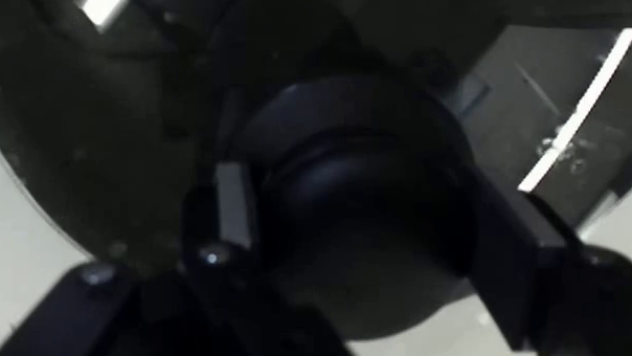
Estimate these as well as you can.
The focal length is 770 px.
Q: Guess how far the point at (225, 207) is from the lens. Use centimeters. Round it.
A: 15 cm
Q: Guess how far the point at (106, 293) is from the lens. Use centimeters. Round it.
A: 11 cm
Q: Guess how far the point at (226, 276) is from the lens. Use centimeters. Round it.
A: 12 cm
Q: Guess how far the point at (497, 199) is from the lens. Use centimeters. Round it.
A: 16 cm
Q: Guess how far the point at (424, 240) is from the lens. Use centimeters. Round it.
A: 16 cm
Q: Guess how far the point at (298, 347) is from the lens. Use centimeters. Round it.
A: 10 cm
